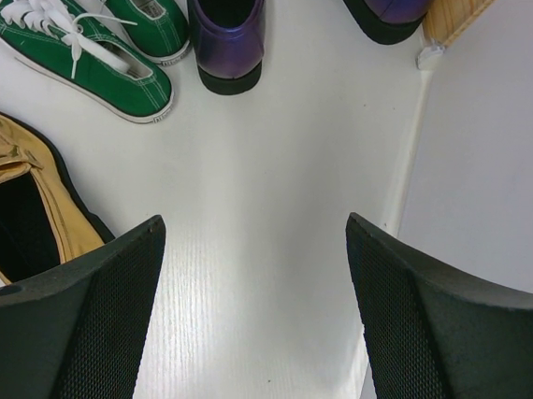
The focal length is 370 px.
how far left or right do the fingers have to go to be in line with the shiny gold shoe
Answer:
Left: 23.3 cm
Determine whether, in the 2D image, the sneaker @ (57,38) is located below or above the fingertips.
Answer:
Above
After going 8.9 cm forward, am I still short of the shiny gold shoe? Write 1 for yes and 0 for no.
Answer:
1
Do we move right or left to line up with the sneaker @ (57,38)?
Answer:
Left
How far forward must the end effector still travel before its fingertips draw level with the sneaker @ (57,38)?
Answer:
25.7 cm
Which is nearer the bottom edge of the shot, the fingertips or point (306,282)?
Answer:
Point (306,282)
